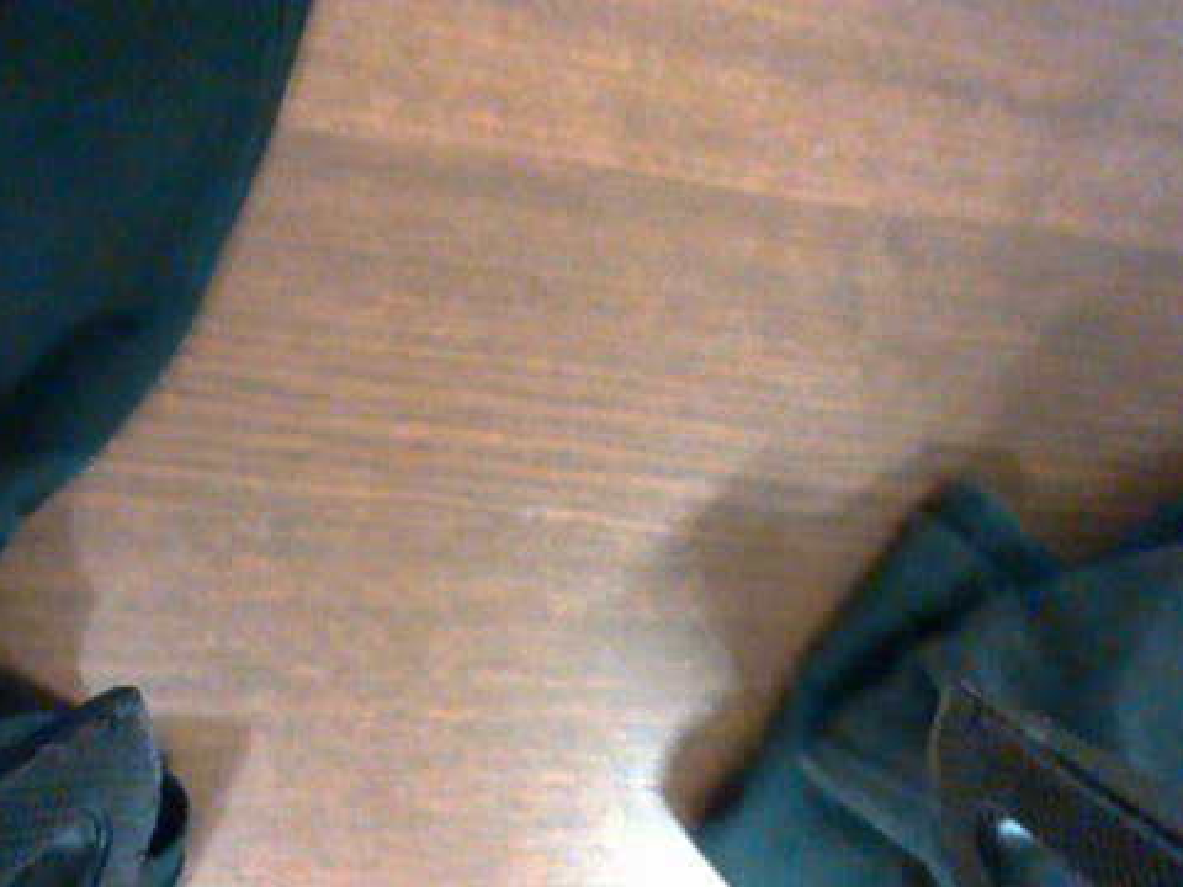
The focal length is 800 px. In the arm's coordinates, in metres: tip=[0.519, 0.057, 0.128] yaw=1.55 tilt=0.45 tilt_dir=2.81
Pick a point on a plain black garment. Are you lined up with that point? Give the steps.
Plain black garment: pixel (1142, 644)
Going straight down, the gripper lands at: (473, 550)
Offset right in the picture ≈ 0.185 m
Offset up in the picture ≈ -0.023 m
Picture right, in the arm's axes = (cos(yaw), sin(yaw)) = (cos(1.55), sin(1.55)) = (0.021, 1.000)
Picture up, in the arm's axes = (-sin(yaw), cos(yaw)) = (-1.000, 0.021)
Move = offset right × picture right + offset up × picture up = 0.185 × (0.021, 1.000) + (-0.023) × (-1.000, 0.021) = (0.027, 0.185) m
New position = tip + move = (0.519, 0.057) + (0.027, 0.185) = (0.546, 0.242) m
Distance to move = √(0.027² + 0.185²) = 0.187 m
Lined up (within 0.02 m)? 0.187 ≥ 0.02, so no
